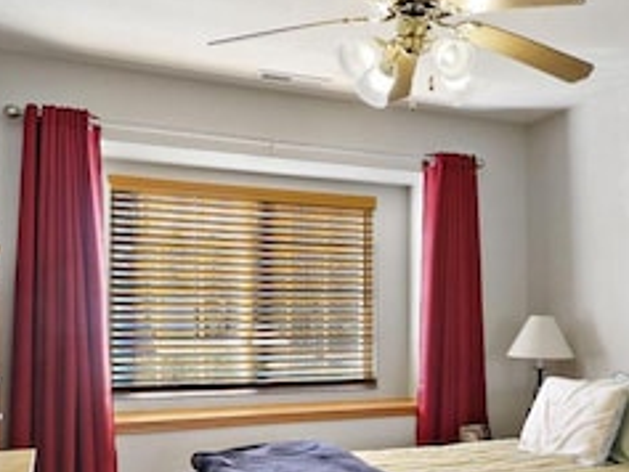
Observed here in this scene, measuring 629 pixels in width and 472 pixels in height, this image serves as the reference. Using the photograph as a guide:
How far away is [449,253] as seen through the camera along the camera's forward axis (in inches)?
188

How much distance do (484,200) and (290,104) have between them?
1.28 metres

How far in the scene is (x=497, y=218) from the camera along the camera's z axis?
16.3ft

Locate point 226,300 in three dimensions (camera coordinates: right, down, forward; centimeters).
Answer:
(-47, 40, 499)

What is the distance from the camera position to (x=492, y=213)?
16.4 feet

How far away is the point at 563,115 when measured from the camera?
4752 mm

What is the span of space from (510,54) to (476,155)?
92.1 inches

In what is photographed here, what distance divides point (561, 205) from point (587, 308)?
679 mm

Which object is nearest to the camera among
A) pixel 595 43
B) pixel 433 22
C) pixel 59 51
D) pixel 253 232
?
pixel 433 22

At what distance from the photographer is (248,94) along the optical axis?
15.2 ft

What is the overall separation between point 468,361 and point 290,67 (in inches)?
74.7

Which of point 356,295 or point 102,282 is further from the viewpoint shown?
point 356,295

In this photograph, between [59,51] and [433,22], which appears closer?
[433,22]

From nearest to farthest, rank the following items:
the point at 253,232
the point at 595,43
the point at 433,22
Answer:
the point at 433,22 → the point at 595,43 → the point at 253,232

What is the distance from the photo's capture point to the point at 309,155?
15.4ft

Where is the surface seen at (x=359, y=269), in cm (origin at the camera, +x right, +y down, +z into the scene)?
(31, 22, 521)

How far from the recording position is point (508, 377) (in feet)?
16.0

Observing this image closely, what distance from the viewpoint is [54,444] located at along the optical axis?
4038 mm

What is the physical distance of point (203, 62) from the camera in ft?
14.0

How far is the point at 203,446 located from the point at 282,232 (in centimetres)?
138

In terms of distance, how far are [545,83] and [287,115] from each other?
4.63 feet

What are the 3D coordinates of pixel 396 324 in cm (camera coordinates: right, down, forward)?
(54, 57, 521)
